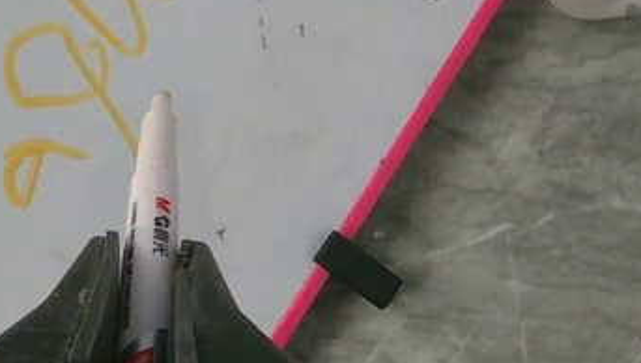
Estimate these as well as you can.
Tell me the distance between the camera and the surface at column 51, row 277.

27.0 cm

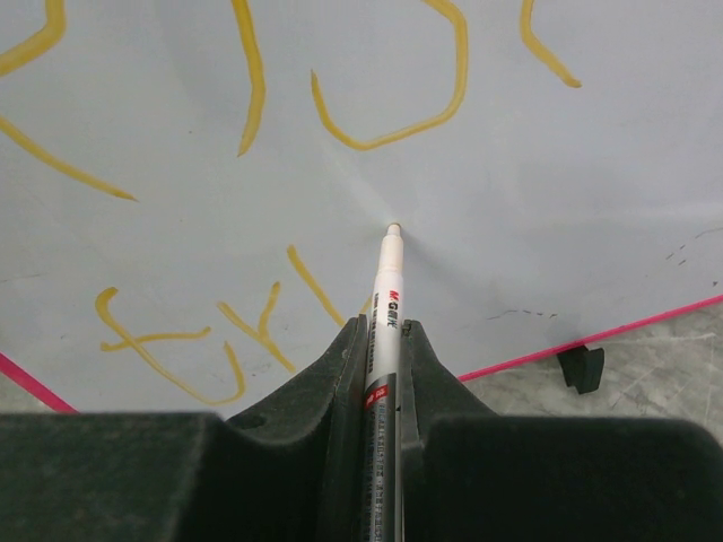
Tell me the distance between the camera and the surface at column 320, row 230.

17.8 cm

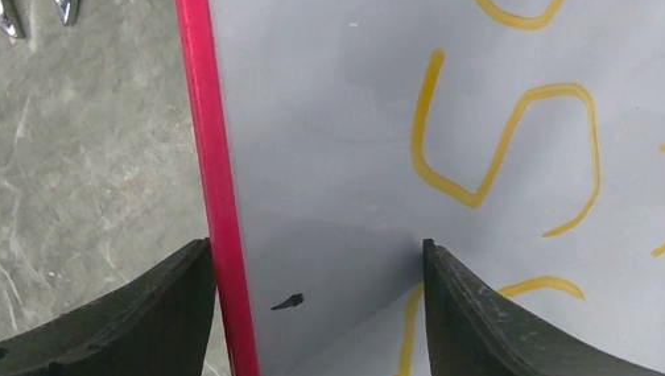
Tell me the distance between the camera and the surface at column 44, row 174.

29.2 cm

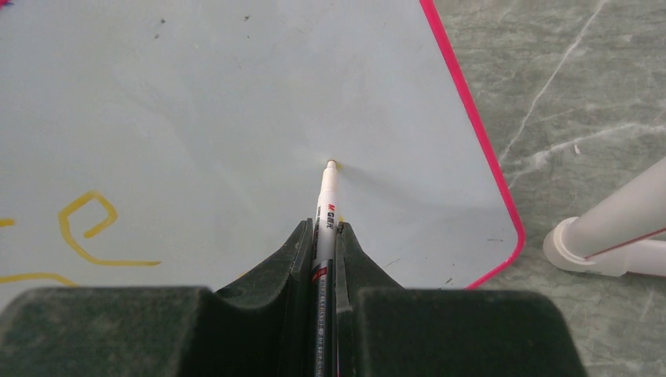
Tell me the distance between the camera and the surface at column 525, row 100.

32.3 cm

